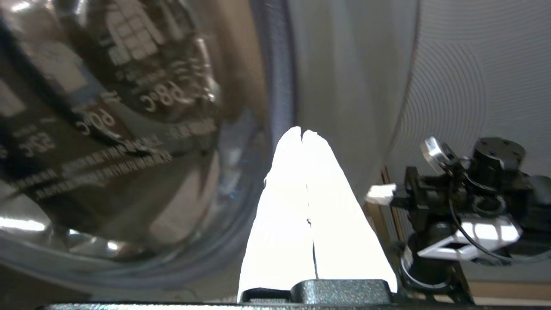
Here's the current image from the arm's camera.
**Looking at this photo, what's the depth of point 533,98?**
roughly 67.3 cm

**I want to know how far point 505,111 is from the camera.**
roughly 70.8 cm

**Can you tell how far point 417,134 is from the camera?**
roughly 80.3 cm

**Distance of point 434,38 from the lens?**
roughly 65.7 cm

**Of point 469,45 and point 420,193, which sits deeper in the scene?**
point 469,45

